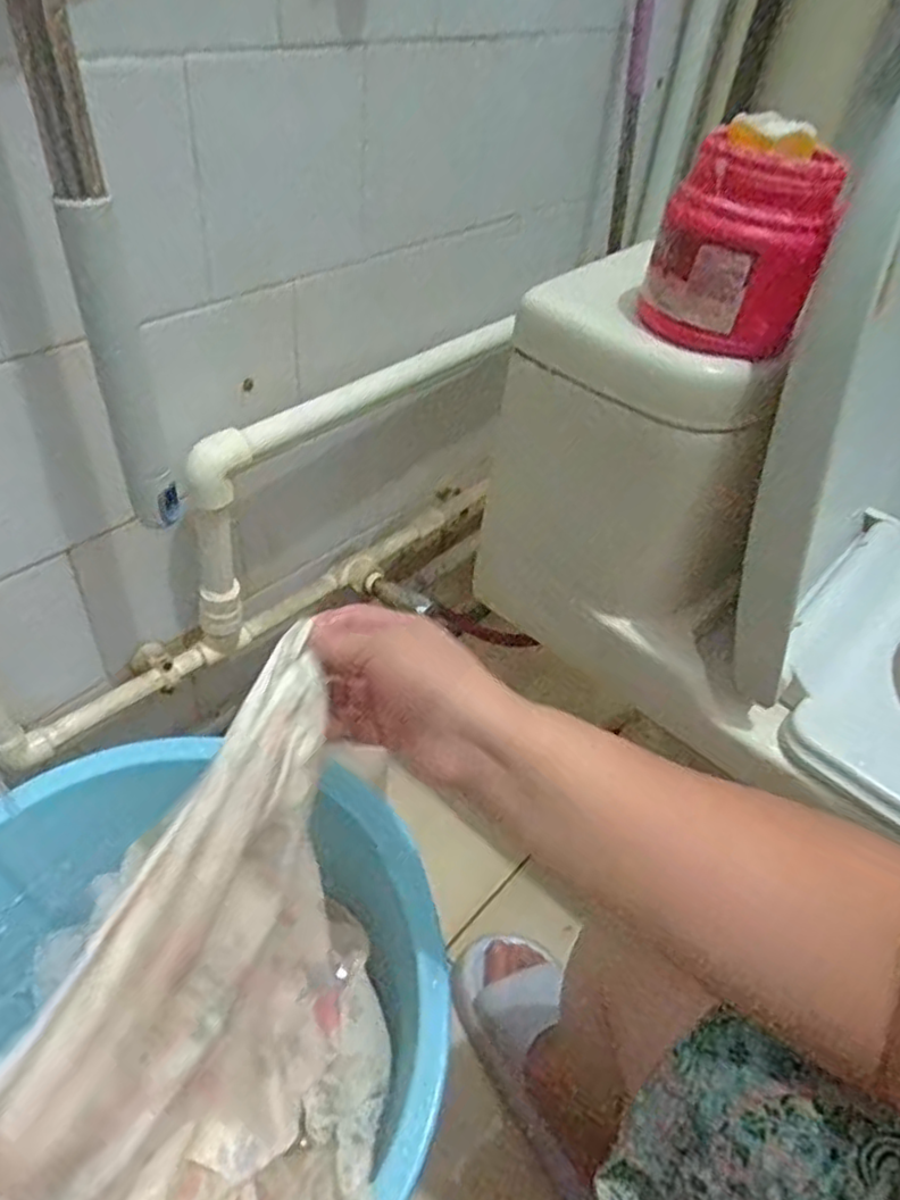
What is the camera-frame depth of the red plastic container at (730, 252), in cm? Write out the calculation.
Edges: (783, 117), (696, 353)
Actual size parallel to the image plane ~ 15.2 cm
Size in pixels = sqrt((783 - 696)**2 + (353 - 117)**2) = 252 px
Focal length ~ 750 px
Depth = focal length * actual size / size in pixels = 750 * 15.2 / 252 = 45.2 cm
